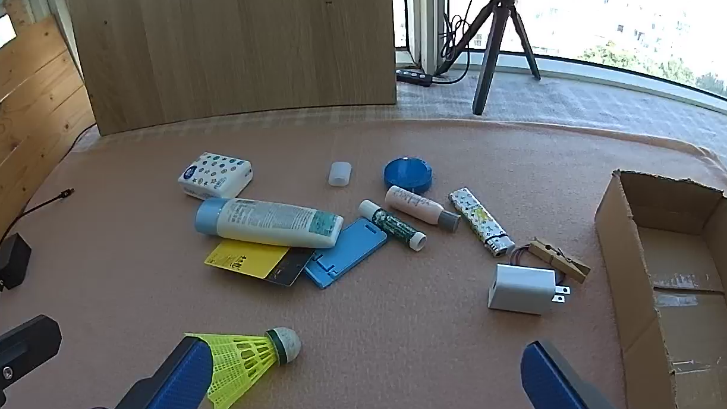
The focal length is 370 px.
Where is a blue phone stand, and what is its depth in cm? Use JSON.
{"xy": [346, 254], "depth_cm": 31.7}
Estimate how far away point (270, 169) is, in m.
0.415
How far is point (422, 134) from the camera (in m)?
0.437
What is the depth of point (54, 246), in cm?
36.3
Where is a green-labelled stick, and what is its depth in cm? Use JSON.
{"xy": [393, 225], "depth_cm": 32.1}
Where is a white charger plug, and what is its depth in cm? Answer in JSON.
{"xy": [521, 289], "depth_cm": 24.7}
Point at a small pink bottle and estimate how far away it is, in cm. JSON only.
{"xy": [420, 207], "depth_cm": 33.1}
